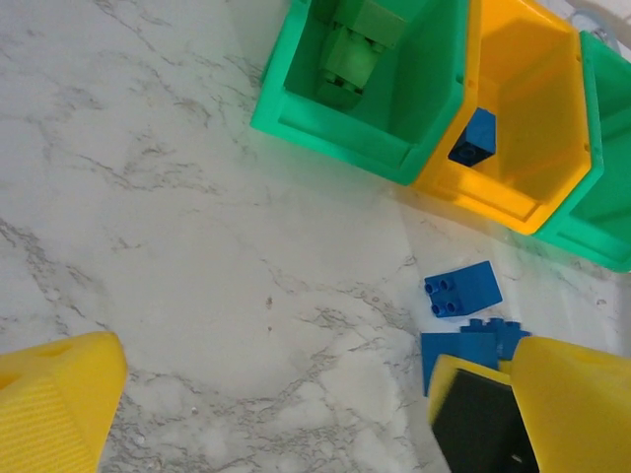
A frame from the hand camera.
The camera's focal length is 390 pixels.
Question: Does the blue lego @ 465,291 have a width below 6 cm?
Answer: Yes

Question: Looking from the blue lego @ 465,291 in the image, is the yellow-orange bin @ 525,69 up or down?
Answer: Up

